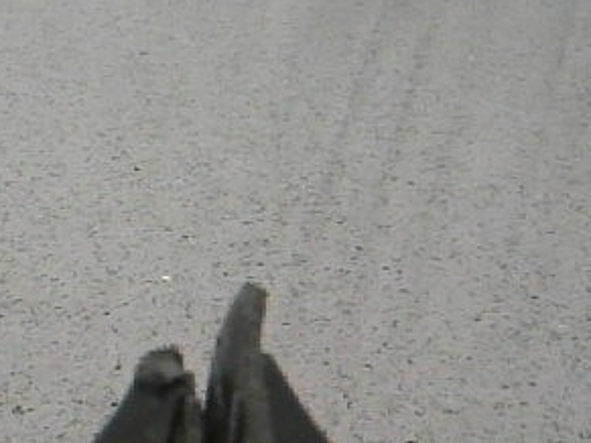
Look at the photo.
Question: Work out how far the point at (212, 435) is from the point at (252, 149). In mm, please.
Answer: approx 421 mm

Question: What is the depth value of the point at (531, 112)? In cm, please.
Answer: The depth is 60.4 cm.

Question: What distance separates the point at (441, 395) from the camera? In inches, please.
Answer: Around 14.8 in.

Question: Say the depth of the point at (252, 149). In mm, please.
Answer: Depth: 529 mm.

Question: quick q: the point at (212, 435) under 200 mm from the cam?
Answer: yep

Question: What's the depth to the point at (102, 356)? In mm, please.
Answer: Depth: 373 mm.

